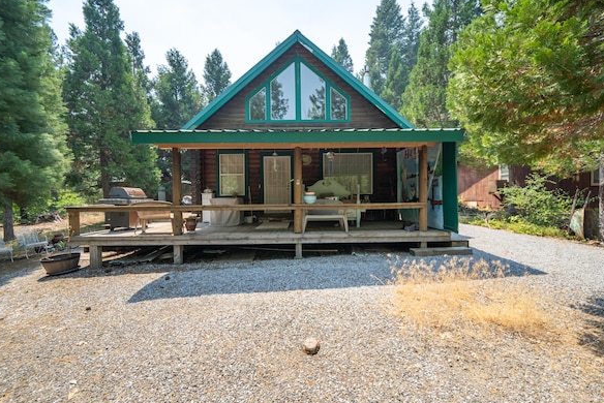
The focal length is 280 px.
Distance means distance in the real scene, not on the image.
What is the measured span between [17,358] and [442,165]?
27.5 feet

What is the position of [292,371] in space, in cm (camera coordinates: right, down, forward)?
(-9, 161, 261)

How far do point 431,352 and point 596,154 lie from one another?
9145 millimetres

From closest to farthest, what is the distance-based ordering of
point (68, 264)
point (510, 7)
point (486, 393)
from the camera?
point (486, 393), point (510, 7), point (68, 264)

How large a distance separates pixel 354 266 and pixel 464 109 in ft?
11.7

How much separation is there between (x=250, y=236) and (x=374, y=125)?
589 cm

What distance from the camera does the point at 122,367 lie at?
2761 millimetres

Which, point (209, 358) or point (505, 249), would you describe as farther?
point (505, 249)

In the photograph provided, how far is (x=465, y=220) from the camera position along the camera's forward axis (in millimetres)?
13866

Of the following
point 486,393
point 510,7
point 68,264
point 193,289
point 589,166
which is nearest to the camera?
point 486,393

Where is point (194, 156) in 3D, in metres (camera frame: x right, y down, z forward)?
(-3.75, -1.58, 9.65)

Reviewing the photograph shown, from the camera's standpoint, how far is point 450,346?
2.95 meters

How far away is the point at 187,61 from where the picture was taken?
32076 mm

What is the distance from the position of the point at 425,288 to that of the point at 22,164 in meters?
12.5

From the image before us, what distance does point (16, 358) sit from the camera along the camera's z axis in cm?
303

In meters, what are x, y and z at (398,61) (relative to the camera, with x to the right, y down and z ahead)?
(12.78, -18.54, 36.22)

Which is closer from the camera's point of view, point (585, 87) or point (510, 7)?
point (585, 87)

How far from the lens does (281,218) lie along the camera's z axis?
387 inches

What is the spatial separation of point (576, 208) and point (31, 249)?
19723 millimetres

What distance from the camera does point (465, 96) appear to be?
11.2 feet

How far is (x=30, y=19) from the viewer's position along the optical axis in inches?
416

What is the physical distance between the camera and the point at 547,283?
15.8 ft

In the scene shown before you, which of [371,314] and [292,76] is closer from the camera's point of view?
[371,314]
